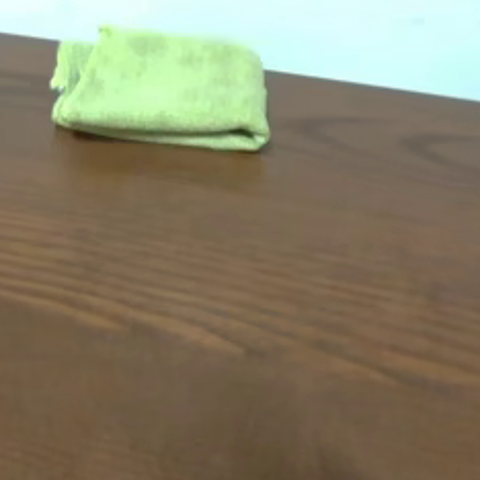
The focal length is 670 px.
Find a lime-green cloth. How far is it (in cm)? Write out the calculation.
Pixel: (156, 87)
Opposite edges: (54, 76), (264, 99)
Span in the image = √((264 − 54)² + (99 − 76)²) = 211 px
Actual span ≈ 15.7 cm
Distance from the camera = focal length × actual span / span in the image = 670 × 15.7 / 211 = 49.9 cm
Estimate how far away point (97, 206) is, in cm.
41.2
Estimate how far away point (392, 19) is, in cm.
58.6
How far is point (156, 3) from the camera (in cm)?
62.1
